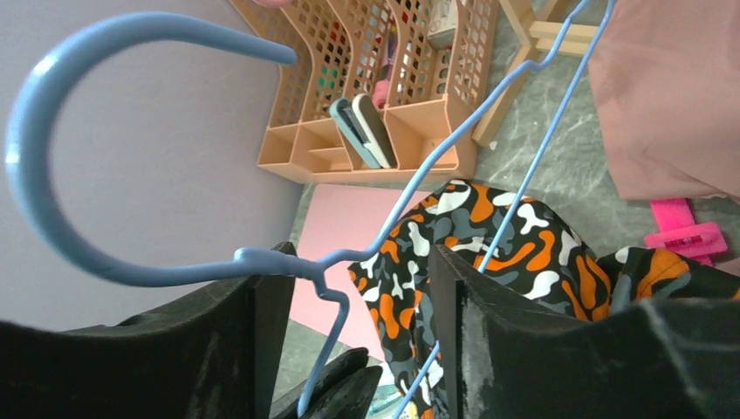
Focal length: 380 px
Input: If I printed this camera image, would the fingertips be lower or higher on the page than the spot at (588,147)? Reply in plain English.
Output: The fingertips are lower in the camera image.
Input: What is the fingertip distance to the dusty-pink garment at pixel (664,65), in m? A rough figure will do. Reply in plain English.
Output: Measured from the fingertips, the dusty-pink garment at pixel (664,65) is 0.34 m away.
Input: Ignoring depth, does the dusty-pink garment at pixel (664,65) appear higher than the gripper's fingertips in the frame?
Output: Yes.
